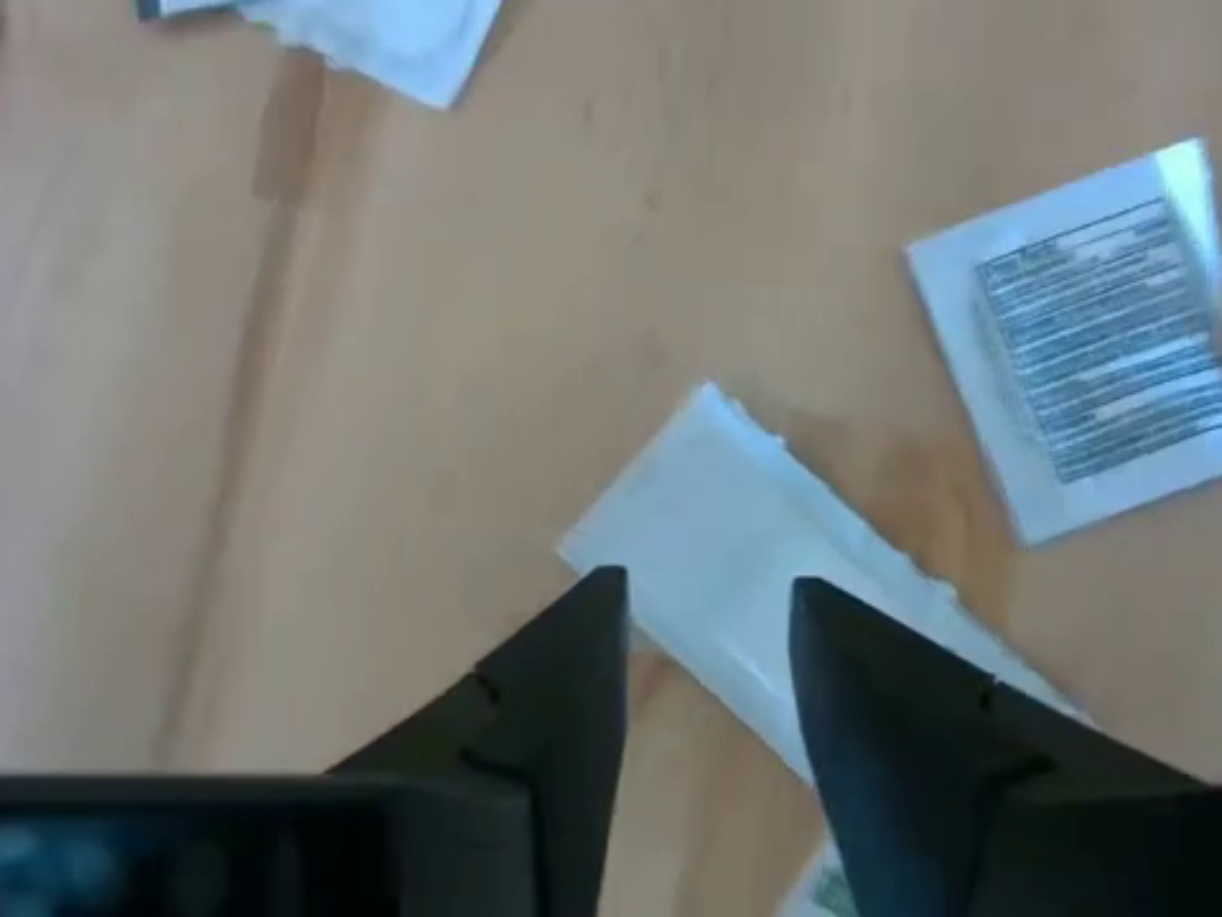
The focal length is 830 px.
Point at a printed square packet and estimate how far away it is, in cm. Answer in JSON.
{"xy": [1108, 332], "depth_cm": 14.0}
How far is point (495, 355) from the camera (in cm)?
15.1
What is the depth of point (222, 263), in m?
0.156
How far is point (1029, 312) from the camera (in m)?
0.142
